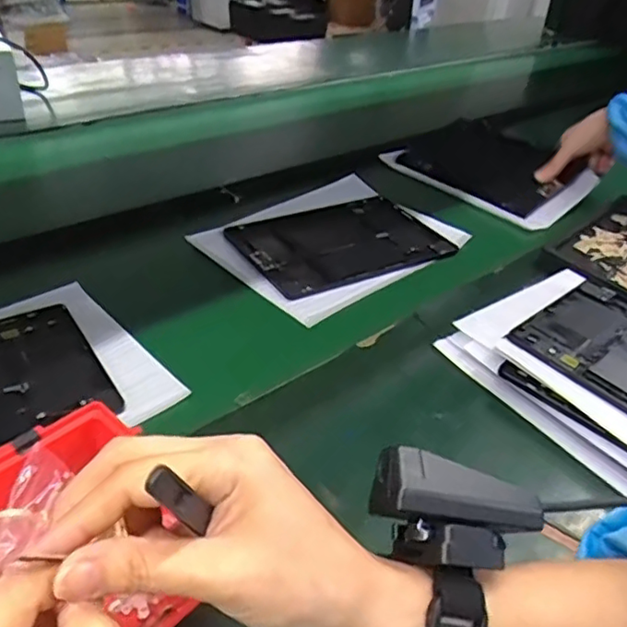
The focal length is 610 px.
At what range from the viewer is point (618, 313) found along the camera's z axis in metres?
0.583

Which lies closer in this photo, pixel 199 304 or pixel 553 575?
pixel 553 575

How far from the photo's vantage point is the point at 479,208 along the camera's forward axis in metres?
0.825

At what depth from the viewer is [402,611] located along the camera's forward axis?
23.3 cm

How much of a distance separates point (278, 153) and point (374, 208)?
0.712 meters

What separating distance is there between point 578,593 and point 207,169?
50.25 inches

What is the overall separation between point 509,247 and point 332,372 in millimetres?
397

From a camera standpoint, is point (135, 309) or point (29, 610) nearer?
point (29, 610)

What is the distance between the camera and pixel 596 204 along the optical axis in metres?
0.944

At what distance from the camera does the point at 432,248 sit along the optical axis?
722mm

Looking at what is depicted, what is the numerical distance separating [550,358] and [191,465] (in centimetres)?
38.4

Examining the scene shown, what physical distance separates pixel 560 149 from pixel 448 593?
0.736m

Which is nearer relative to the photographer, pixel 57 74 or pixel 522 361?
pixel 522 361

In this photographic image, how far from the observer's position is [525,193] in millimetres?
897

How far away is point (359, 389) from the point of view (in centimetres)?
51.5

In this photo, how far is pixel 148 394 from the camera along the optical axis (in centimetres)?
48.2

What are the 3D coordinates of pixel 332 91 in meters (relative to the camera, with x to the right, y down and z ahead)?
(0.041, -0.482, 1.317)

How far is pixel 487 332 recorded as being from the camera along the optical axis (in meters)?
0.545

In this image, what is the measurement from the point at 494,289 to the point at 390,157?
0.360m

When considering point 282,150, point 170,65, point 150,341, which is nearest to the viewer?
point 150,341

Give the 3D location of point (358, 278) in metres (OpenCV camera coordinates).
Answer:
(0.048, -0.037, 0.645)

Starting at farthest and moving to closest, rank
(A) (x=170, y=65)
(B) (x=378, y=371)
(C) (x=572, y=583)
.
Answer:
(A) (x=170, y=65)
(B) (x=378, y=371)
(C) (x=572, y=583)

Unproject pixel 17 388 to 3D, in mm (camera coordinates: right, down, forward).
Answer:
(-230, 58, 471)
